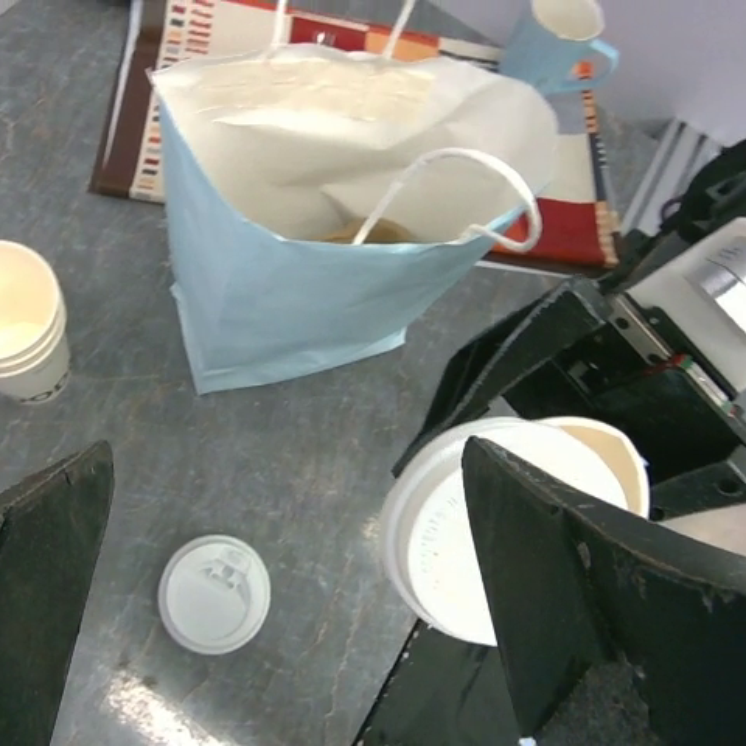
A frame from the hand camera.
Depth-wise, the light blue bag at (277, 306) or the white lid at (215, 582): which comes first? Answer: the light blue bag
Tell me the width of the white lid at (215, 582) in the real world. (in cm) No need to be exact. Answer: approximately 9 cm
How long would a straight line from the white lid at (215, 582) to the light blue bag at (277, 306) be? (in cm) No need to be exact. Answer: approximately 23 cm
